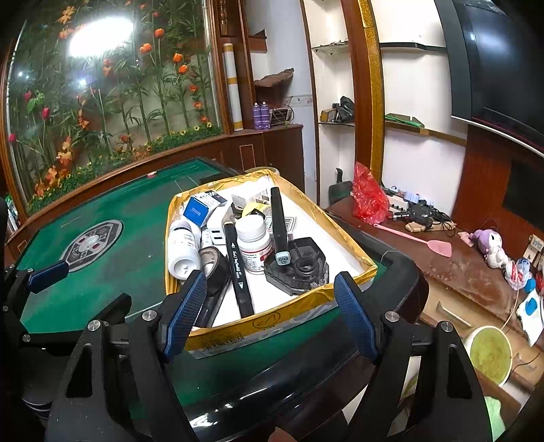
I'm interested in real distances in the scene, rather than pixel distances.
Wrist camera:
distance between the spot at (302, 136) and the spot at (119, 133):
1.44 m
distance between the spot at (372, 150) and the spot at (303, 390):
1.15 m
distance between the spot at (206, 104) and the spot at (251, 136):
0.44 m
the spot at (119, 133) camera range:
1.06 m
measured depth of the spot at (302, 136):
1.66 m
